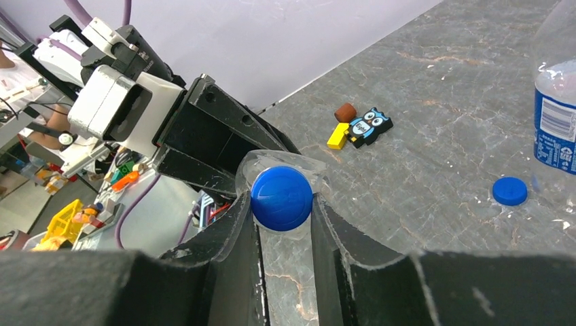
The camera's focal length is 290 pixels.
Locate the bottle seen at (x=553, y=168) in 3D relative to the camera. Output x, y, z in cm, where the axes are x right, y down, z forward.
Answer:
22.9, 0.4, 25.0
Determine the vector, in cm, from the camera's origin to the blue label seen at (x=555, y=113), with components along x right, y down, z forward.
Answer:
19.7, -3.7, 21.4
